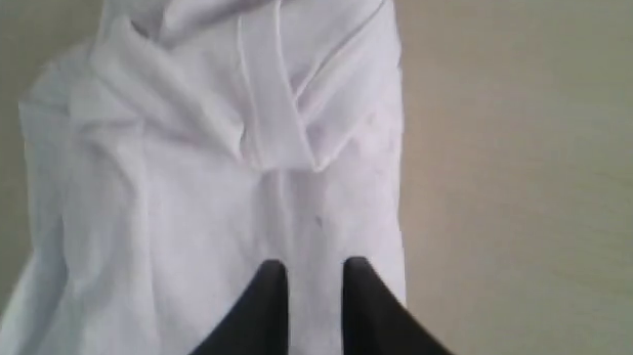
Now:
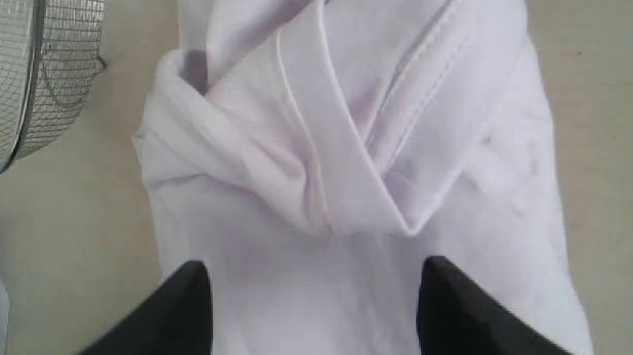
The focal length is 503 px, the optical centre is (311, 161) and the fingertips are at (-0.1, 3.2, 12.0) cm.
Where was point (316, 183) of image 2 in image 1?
[252, 130]
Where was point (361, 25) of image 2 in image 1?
[304, 26]
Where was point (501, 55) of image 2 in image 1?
[383, 68]
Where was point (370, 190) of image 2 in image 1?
[295, 136]
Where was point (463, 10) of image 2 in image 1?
[371, 31]
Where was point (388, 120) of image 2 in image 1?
[312, 93]
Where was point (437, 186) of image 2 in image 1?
[337, 142]
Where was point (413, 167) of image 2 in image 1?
[322, 129]
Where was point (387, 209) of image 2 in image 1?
[305, 151]
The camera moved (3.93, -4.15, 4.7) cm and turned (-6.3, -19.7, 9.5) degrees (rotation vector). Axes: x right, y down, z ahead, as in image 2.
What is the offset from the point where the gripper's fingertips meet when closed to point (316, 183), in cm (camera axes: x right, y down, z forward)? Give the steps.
Same point in image 1: (252, 130)
Lens distortion: small
With the camera's turn undone = (252, 130) rotated by (6.3, 19.7, -9.5) degrees = (418, 68)
Shift in y = 68 − 183 = -115 px
Pixels from centre = 68 − 161 = -93 px
Depth = (focal length × move down − pixels from centre × move ahead) ÷ shift = (503 × (-4.15) − (-93) × 4.7) ÷ (-115) = (-2087.45 − (-437.1)) ÷ (-115) = -1650.35 ÷ (-115) = 14.4 cm
Right of the camera = (x − centre x) × depth ÷ focal length = (316 − 311) × 14.4 ÷ 503 = 0.1 cm
Down from the camera = (y − centre y) × depth ÷ focal length = (183 − 161) × 14.4 ÷ 503 = 0.6 cm
Offset = (right, down, depth) − fingertips = (0.1, 0.6, 14.4) − (-0.1, 3.2, 12.0) = (0.2, -2.6, 2.4) cm
Between the fingers? no
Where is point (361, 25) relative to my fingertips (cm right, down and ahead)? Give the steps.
Same point in image 1: (304, 26)
Lens distortion: small
With the camera's turn undone = (304, 26) rotated by (6.3, 19.7, -9.5) degrees = (456, -56)
Shift in x = 456 − 361 = 95 px
Pixels from centre = 456 − 311 = 145 px
Depth = (focal length × move right − pixels from centre × move ahead) ÷ shift = (503 × 3.93 − 145 × 4.7) ÷ 95 = (1976.79 − 681.5) ÷ 95 = 1295.29 ÷ 95 = 13.6 cm
Right of the camera = (x − centre x) × depth ÷ focal length = (361 − 311) × 13.6 ÷ 503 = 1.4 cm
Down from the camera = (y − centre y) × depth ÷ focal length = (25 − 161) × 13.6 ÷ 503 = -3.7 cm
Offset = (right, down, depth) − fingertips = (1.4, -3.7, 13.6) − (-0.1, 3.2, 12.0) = (1.5, -6.9, 1.6) cm
Between the fingers? no
